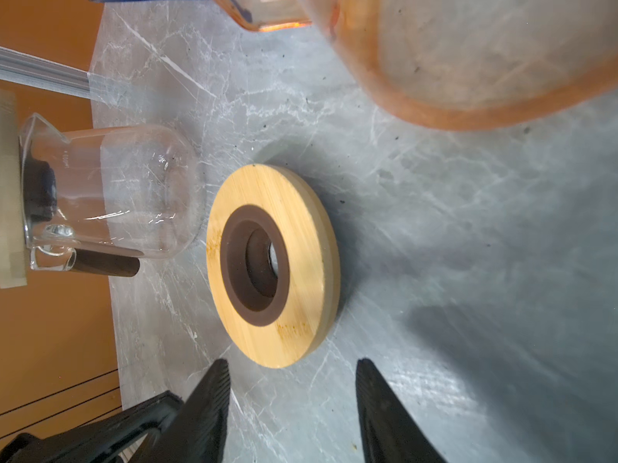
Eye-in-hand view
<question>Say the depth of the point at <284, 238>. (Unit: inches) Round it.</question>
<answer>5</answer>
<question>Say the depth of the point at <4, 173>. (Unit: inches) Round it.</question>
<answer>5</answer>
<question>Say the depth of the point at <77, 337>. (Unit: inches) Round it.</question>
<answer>20</answer>
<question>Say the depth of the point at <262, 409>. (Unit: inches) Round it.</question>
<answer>7</answer>
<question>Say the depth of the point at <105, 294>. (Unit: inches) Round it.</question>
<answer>22</answer>
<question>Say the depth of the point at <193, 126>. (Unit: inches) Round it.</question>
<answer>9</answer>
